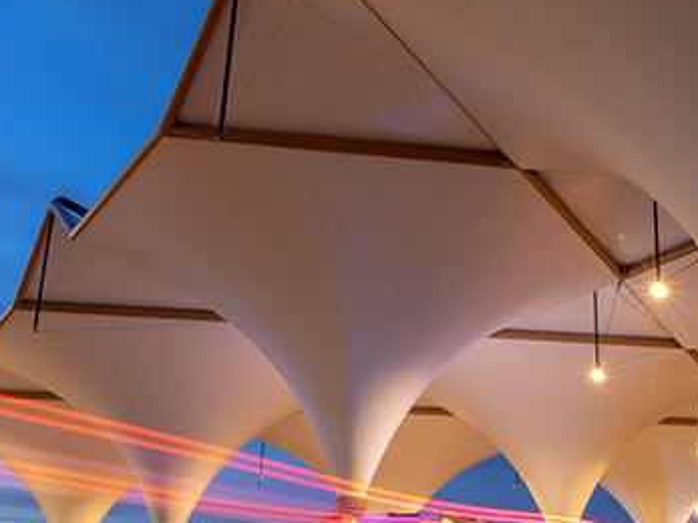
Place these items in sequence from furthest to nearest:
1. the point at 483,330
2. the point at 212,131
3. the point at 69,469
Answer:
the point at 69,469 > the point at 483,330 > the point at 212,131

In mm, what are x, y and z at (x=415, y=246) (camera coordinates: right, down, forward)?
(1246, -289, 19314)

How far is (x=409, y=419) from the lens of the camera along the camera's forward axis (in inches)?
1581

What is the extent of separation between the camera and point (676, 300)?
21529 mm

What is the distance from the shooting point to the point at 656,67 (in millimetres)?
11003

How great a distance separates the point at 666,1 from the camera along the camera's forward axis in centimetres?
1003

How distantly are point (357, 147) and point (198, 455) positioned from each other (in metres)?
16.0

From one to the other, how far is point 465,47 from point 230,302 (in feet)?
34.3

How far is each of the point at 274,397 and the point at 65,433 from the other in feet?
43.2

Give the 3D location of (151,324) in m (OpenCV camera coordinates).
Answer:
(-4.55, 1.43, 26.85)

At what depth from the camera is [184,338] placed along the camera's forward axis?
2748 cm

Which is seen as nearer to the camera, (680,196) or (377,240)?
(680,196)

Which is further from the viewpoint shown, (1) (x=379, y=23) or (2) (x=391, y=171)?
(2) (x=391, y=171)

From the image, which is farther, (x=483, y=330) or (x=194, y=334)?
(x=194, y=334)

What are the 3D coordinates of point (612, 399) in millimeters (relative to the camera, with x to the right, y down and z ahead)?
(7936, 4181, 31117)

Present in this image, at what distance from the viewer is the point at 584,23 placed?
10927 millimetres

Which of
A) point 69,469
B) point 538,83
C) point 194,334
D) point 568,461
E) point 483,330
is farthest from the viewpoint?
point 69,469

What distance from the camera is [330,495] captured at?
25813mm

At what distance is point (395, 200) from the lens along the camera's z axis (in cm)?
1833

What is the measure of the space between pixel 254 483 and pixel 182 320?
114 ft

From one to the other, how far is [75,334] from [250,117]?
12.7 m

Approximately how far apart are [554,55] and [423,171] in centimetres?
606

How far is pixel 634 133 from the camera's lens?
1247 cm
